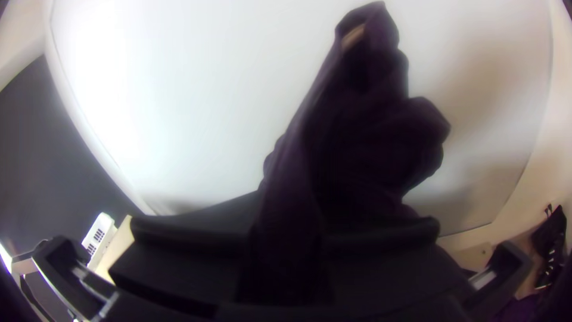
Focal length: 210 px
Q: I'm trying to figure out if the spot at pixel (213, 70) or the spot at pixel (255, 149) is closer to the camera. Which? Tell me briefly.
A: The spot at pixel (213, 70) is nearer.
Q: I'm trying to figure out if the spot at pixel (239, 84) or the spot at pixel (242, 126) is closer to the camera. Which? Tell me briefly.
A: The spot at pixel (239, 84) is nearer.
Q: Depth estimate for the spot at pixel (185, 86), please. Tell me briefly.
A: Its depth is about 404 millimeters.
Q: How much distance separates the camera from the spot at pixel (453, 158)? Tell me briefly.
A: That's 331 millimeters.
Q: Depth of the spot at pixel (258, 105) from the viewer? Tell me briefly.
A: 387 millimeters.
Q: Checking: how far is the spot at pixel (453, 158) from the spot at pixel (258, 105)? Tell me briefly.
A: 430 millimeters or so.
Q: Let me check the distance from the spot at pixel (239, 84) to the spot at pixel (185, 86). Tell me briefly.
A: They're about 142 millimeters apart.
